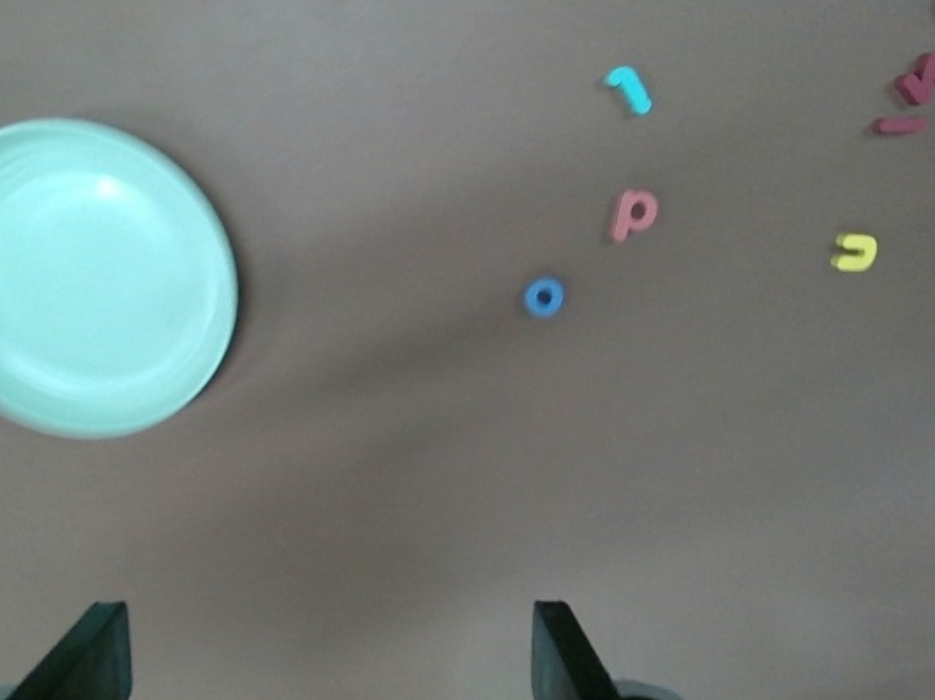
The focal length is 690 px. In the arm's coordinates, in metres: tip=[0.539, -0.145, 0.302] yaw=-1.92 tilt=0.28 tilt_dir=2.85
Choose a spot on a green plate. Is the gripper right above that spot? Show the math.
Green plate: pixel (71, 275)
Where the gripper would land: (350, 286)
Gap right in the image ≈ -0.179 m
Gap up in the image ≈ 0.013 m
Image right, in the arm's axes = (cos(yaw), sin(yaw)) = (cos(-1.92), sin(-1.92)) = (-0.342, -0.940)
Image up, in the arm's axes = (-sin(yaw), cos(yaw)) = (0.940, -0.342)
Move = gap right × image right + gap up × image up = -0.179 × (-0.342, -0.940) + 0.013 × (0.940, -0.342) = (0.073, 0.164) m
Target = tip + move = (0.539, -0.145) + (0.073, 0.164) = (0.612, 0.019) m
Length of the move = √(0.073² + 0.164²) = 0.180 m
Lined up (within 0.02 m)? 0.180 ≥ 0.02, so no
